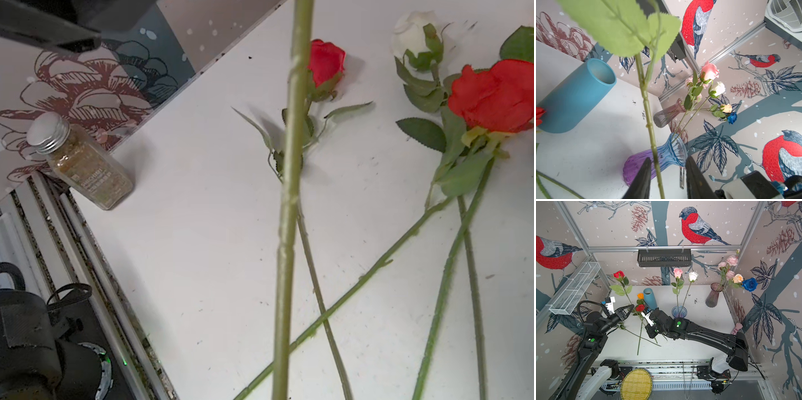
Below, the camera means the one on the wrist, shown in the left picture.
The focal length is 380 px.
Let me know whether the spice jar at column 83, row 169 exceeds 2.5 cm in width. (Y/N) Y.
Depth reading at the spice jar at column 83, row 169 in centimeters? Tell me briefly. Estimated at 42.1 cm.
